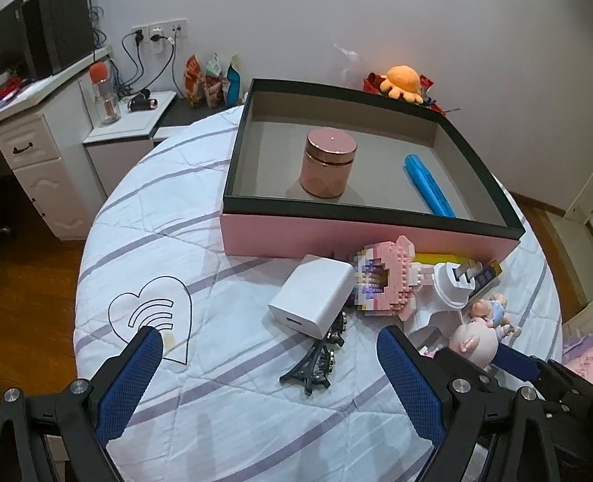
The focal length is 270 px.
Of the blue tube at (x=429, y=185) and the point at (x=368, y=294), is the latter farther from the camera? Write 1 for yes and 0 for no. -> 0
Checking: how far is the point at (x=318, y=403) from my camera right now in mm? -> 150
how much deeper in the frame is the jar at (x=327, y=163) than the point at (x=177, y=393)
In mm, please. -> 89
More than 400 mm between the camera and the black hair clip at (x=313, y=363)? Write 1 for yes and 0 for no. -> 0
